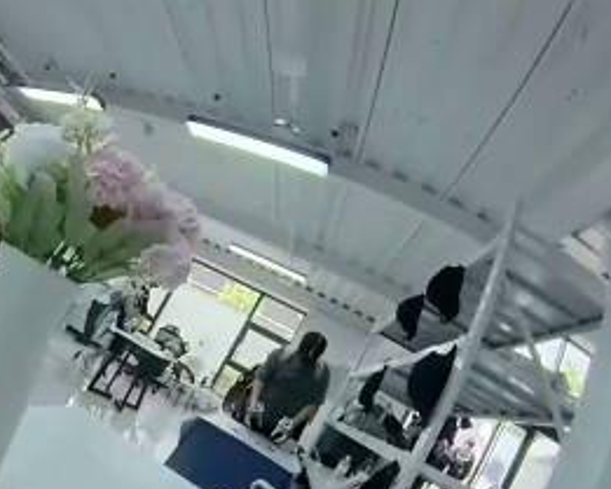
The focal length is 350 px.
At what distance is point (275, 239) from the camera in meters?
4.523

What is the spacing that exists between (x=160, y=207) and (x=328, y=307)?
4.342 meters

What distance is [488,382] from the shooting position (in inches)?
53.34

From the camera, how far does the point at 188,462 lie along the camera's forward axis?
1608 mm

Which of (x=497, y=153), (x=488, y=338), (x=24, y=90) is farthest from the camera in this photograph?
(x=24, y=90)

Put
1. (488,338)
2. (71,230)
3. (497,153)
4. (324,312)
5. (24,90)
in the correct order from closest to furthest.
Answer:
(71,230) → (488,338) → (497,153) → (24,90) → (324,312)

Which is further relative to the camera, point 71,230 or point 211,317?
point 211,317

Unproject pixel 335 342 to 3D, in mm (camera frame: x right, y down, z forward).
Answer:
(405, 1188, 4326)

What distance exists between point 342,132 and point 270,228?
6.671 ft

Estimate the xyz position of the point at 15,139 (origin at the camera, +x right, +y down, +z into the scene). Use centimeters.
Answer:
(-18.3, -8.3, 18.6)

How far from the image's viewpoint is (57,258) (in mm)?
213

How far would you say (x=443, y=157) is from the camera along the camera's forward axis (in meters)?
2.566

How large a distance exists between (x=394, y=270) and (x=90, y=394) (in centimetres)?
366.2

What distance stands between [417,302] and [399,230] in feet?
5.801

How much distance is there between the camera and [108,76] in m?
3.091

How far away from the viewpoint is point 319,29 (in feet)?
6.833

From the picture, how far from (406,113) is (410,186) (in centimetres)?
66.0

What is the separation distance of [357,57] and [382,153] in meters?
0.805

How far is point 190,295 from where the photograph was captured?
14.216 feet

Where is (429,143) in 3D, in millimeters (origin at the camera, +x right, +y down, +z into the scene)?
(848, -690, 2518)

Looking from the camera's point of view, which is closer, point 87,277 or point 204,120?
point 87,277

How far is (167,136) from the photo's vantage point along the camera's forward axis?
12.181 ft

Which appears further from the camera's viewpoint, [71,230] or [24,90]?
[24,90]
